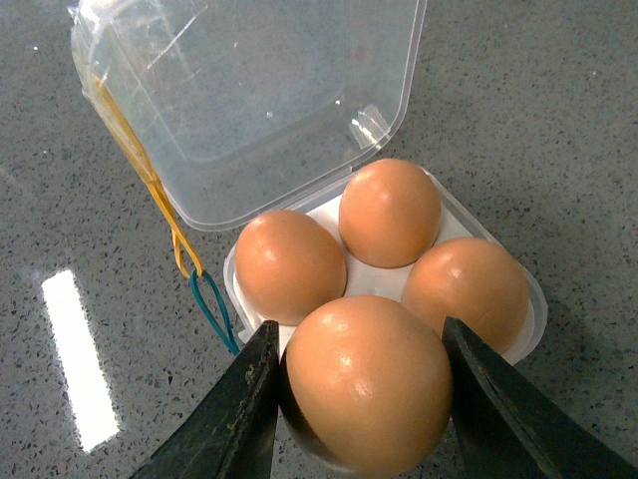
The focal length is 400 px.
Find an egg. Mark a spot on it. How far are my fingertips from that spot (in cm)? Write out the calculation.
Where the fingertips would meet: at (351, 333), depth ≈ 10.0 cm
Egg: at (291, 271), depth ≈ 14.2 cm
Ahead = object depth - fingertip depth = 14.2 - 10.0 = 4.2 cm
Right of the fingertips ≈ -1.8 cm
Down from the fingertips ≈ -1.3 cm
Distance = sqrt(ahead^2 + right^2 + down^2) = sqrt(4.2^2 + (-1.8)^2 + (-1.3)^2) = 4.8 cm
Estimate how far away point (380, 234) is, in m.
0.154
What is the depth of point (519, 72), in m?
0.265
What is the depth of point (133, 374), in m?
0.185
